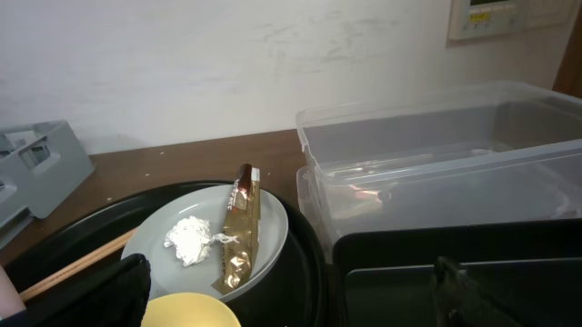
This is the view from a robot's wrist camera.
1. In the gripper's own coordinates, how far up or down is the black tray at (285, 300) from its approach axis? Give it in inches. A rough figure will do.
It's 6 in down.
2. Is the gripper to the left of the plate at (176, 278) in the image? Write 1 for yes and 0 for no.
0
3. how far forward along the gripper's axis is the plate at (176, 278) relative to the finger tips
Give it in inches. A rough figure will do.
The plate at (176, 278): 6 in.
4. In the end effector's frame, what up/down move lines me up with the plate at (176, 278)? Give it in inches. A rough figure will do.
It's 7 in down.
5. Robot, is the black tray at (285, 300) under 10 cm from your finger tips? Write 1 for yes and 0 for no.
0
